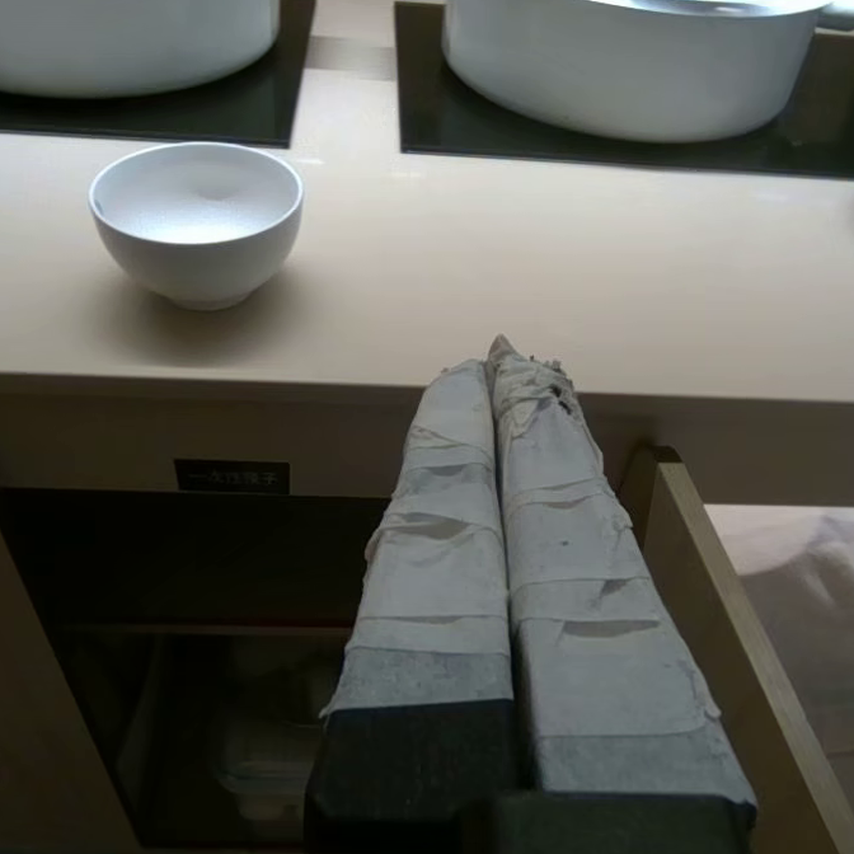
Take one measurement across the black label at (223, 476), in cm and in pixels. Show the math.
Real size ≈ 6.8 cm
Opposite edges: (175, 475), (288, 478)
Apparent size = √((288 - 175)² + (478 - 475)²) = 113 px
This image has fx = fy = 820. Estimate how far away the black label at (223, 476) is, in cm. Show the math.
Depth = focal length · real size / apparent size = 820 · 6.8 / 113 = 49.3 cm
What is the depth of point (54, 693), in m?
0.647
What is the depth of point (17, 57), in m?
0.613
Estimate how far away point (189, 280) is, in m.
0.430
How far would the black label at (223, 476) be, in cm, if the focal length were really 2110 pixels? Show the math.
Depth = focal length · real size / apparent size = 2110 · 6.8 / 113 = 127.0 cm
